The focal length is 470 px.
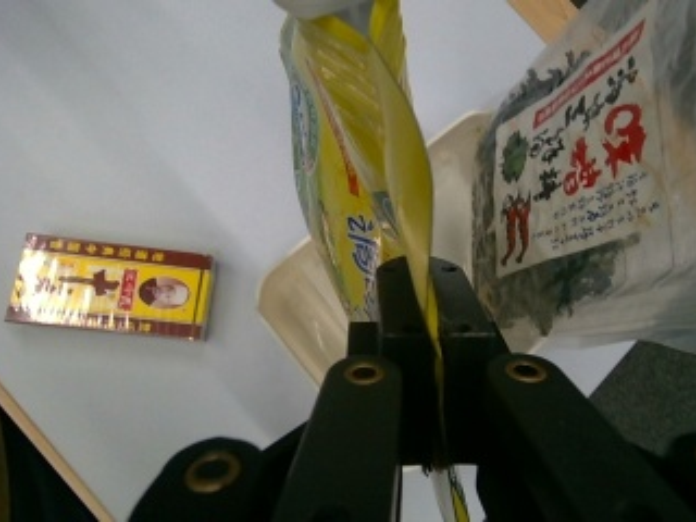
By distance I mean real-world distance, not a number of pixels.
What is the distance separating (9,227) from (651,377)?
1.228 metres

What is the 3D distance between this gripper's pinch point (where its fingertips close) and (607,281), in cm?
13.2

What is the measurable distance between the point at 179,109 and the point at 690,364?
48.86 inches

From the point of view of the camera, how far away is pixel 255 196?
0.366m

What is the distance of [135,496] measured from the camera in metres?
0.320

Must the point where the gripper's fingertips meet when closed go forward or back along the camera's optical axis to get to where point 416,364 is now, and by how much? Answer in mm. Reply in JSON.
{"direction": "back", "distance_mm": 34}

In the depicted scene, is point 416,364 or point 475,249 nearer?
point 416,364

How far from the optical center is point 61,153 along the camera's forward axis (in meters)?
0.356

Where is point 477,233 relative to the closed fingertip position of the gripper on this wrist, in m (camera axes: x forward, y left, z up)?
(0.204, -0.072, 0.025)

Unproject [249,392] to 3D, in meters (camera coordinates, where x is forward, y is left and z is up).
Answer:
(0.339, 0.069, -0.093)

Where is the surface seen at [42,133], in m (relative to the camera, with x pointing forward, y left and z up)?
(0.357, 0.223, 0.093)

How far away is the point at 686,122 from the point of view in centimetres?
16.3

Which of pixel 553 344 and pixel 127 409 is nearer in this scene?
pixel 553 344

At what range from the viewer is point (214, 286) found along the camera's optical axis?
0.350m

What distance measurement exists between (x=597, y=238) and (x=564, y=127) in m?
0.065

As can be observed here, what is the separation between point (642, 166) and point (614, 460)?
0.169 meters

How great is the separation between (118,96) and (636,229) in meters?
0.363

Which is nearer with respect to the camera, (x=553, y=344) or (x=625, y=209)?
(x=625, y=209)

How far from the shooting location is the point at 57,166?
0.354 metres

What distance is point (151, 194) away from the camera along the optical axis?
358 millimetres

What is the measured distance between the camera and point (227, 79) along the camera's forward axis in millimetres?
382

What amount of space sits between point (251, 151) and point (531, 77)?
210 millimetres

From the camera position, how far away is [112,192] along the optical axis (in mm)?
355

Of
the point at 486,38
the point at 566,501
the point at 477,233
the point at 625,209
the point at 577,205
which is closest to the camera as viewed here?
the point at 566,501

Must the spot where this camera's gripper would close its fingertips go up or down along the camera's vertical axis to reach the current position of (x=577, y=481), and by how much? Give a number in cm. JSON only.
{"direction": "down", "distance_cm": 1.7}

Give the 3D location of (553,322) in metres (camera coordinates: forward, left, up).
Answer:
(0.230, -0.103, -0.031)

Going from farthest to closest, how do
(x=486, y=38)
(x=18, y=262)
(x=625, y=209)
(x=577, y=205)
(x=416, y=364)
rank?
(x=486, y=38) → (x=18, y=262) → (x=577, y=205) → (x=625, y=209) → (x=416, y=364)
